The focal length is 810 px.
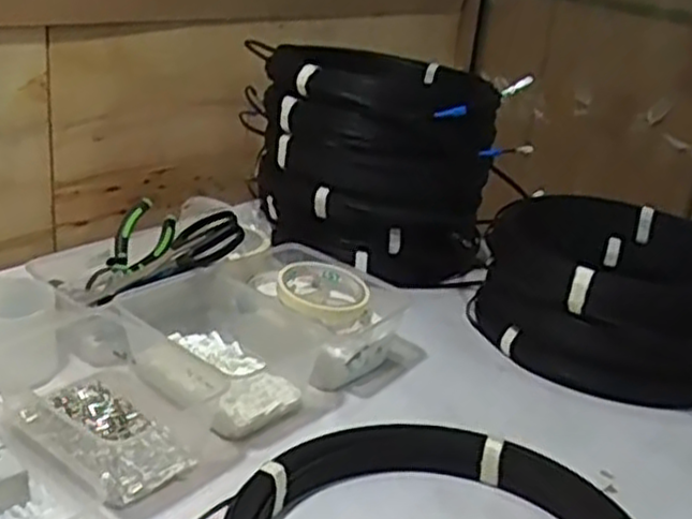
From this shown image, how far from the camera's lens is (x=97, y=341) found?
73.6 centimetres

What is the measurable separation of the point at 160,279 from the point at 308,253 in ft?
0.533

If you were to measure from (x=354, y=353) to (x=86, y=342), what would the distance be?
0.247 meters

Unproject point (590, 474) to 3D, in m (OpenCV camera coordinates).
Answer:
(0.202, 0.178, 0.679)

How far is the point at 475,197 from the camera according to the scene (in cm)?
99.4

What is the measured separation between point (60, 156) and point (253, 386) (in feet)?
1.713

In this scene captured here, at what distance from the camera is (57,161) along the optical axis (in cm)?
104.9

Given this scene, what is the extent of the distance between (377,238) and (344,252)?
0.133ft

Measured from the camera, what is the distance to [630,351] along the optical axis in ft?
2.417

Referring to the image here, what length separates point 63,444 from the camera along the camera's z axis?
0.603 meters

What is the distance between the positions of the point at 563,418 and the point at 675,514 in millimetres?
122

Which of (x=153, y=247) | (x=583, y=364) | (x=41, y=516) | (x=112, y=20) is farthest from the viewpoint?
(x=112, y=20)

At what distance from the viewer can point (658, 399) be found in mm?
760

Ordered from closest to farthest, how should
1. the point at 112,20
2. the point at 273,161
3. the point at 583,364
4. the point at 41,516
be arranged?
the point at 41,516, the point at 583,364, the point at 273,161, the point at 112,20

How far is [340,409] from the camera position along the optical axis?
0.720m

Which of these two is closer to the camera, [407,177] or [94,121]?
[407,177]

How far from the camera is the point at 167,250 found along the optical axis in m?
0.802

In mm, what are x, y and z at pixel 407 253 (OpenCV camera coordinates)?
(69, -7, 926)

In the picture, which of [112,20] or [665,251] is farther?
[112,20]

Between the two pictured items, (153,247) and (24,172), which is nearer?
(153,247)

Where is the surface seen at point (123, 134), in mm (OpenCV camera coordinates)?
(-309, -174, 1124)

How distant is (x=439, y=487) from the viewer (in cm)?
62.9

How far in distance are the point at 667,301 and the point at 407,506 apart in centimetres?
30.9
